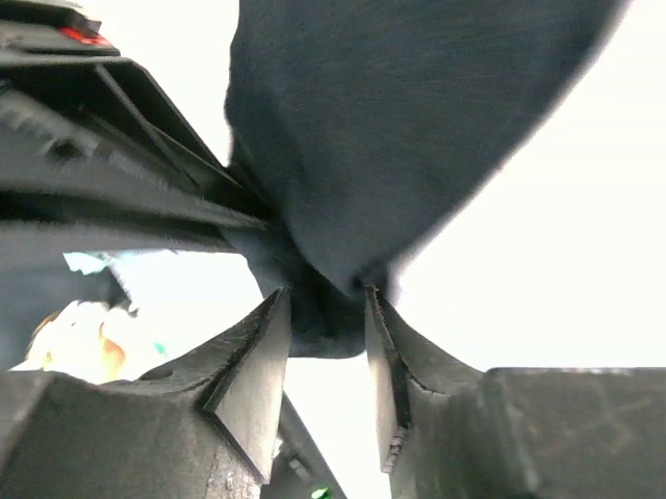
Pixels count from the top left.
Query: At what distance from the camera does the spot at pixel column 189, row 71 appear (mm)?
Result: 176
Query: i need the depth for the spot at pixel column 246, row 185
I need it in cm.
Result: 16.8
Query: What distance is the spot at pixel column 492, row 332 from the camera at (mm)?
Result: 122
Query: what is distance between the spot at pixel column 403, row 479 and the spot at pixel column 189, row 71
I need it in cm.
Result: 17.5
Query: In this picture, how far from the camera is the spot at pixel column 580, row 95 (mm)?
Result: 74
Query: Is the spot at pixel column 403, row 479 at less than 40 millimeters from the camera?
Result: no
